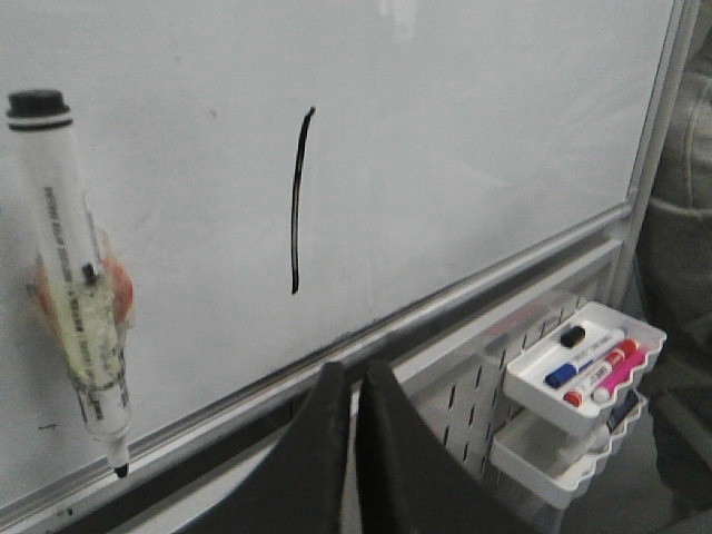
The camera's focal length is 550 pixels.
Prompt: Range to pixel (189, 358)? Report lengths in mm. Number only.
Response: 229

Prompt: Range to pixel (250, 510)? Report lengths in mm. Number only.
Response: 64

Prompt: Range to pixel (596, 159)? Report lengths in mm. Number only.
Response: 499

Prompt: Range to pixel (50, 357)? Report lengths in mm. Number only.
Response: 185

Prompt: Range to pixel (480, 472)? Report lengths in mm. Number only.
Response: 548

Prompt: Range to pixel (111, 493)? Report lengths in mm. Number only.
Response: 217

